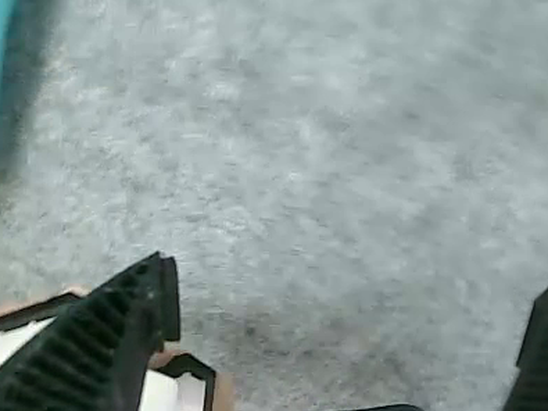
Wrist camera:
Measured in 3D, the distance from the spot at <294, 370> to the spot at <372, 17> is 14 cm.
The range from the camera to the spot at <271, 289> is 23 cm.
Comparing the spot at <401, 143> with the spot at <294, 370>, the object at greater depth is the spot at <294, 370>.
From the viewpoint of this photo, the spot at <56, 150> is 20 cm away.
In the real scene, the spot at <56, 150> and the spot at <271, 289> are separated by 9 cm, point to point.
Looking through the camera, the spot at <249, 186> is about 20 cm away.
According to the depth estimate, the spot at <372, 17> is 17 cm from the camera.
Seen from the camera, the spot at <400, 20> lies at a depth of 17 cm.
